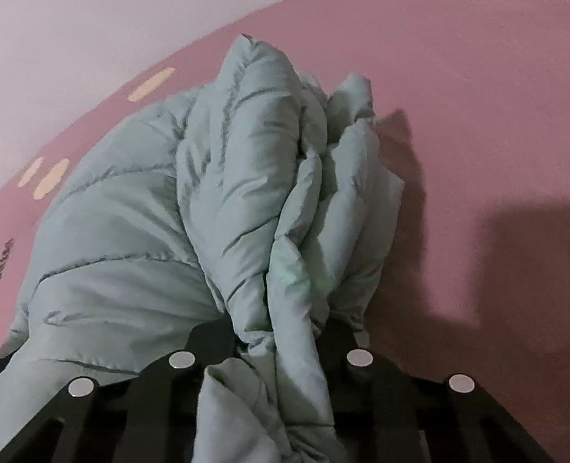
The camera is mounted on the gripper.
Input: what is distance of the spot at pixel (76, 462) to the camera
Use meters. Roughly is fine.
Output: 0.04 meters
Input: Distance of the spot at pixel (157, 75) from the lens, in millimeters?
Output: 584 millimeters
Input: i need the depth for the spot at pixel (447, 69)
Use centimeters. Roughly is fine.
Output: 24 centimeters
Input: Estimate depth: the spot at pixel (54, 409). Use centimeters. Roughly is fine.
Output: 6 centimeters
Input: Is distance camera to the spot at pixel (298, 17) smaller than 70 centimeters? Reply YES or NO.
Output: YES
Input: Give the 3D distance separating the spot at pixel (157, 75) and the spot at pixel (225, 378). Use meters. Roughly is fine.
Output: 0.66 meters
